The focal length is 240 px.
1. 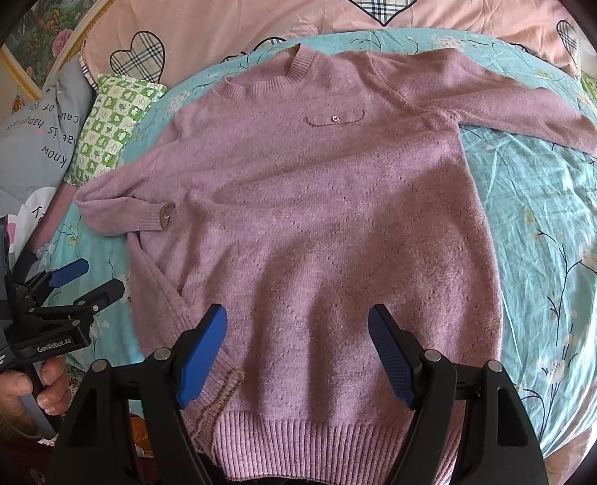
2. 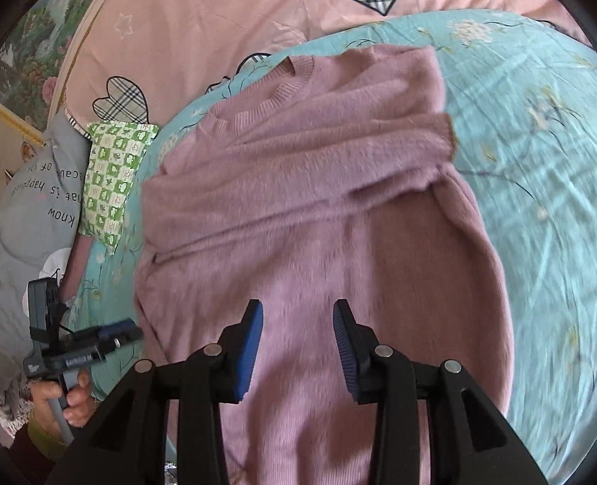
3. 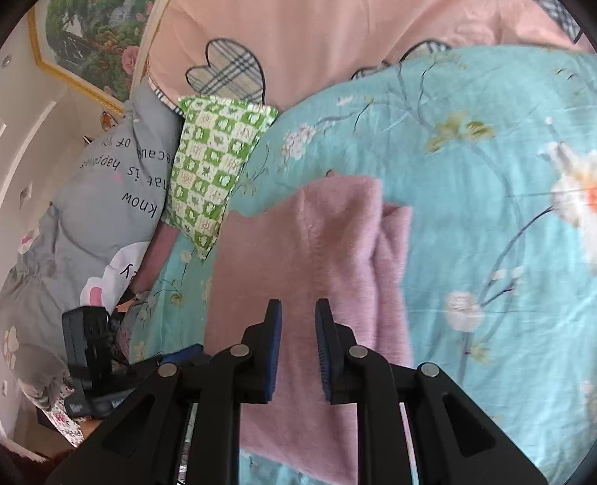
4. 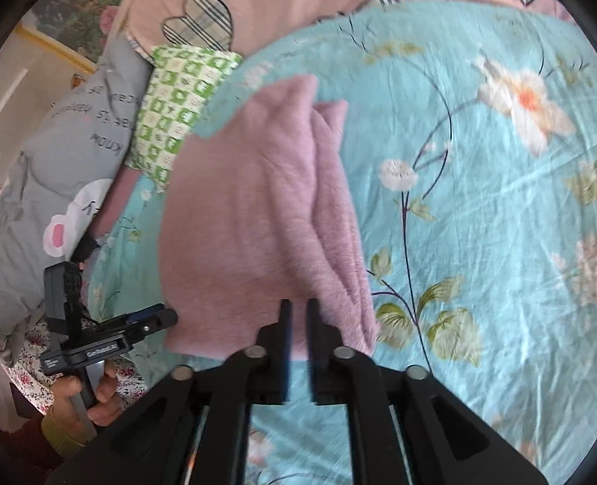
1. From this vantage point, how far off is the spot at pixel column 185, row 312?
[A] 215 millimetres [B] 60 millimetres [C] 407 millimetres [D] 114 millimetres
[A]
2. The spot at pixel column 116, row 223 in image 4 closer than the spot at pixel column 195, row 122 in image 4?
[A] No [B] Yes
[A]
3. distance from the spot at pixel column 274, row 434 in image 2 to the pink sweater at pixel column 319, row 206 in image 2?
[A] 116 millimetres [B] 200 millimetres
[B]
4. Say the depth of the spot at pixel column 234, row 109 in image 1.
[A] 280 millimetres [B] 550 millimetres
[A]
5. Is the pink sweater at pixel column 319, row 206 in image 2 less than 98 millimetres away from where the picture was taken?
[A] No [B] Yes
[A]
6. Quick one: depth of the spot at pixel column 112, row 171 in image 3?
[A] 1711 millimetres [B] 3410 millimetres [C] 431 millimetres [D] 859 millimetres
[C]
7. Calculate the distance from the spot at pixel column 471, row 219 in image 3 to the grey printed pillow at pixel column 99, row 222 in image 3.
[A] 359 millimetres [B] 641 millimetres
[B]
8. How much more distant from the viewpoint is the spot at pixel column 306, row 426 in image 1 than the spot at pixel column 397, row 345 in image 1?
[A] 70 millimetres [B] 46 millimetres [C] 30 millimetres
[B]
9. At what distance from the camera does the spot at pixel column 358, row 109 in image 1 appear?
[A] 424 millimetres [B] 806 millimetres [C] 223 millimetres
[C]
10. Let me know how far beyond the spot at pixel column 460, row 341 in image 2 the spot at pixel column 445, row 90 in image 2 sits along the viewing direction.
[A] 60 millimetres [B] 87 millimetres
[A]
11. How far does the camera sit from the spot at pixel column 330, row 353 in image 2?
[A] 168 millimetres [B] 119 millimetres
[A]
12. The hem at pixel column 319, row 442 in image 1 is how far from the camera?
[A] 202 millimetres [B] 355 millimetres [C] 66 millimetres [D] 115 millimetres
[D]
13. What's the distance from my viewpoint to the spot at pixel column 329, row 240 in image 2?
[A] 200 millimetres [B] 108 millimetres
[A]
